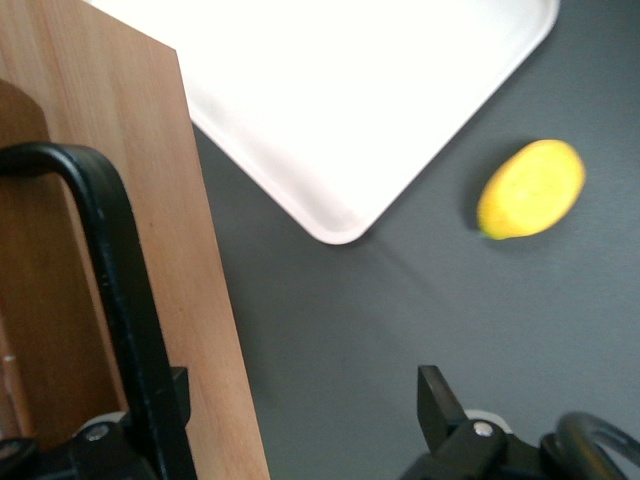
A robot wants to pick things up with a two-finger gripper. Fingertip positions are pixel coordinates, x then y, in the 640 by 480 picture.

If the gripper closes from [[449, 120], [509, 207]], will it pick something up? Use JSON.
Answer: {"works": false, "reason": "finger_hits_object"}

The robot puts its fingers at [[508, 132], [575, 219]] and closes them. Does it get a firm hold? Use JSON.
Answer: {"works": true}

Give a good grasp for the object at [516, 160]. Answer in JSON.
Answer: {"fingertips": [[488, 159], [558, 224]]}

